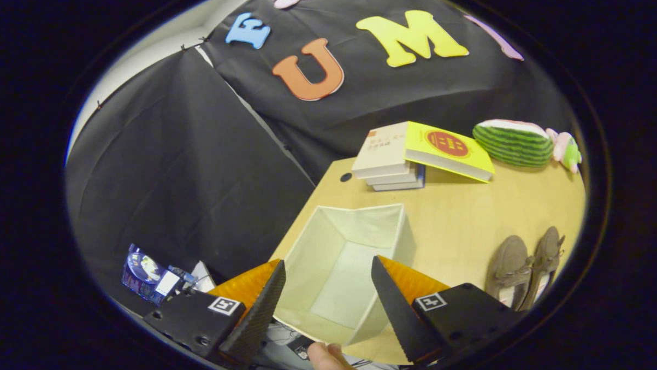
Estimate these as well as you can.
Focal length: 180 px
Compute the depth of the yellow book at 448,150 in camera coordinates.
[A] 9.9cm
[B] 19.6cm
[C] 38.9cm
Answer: [C]
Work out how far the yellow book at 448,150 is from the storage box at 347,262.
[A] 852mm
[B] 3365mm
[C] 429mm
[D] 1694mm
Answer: [C]
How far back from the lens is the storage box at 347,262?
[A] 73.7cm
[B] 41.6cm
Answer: [B]
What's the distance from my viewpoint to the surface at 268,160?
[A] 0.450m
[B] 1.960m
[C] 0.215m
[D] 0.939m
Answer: [D]
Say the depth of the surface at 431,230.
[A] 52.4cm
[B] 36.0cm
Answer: [B]
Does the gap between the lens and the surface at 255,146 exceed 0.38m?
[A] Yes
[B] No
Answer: [A]
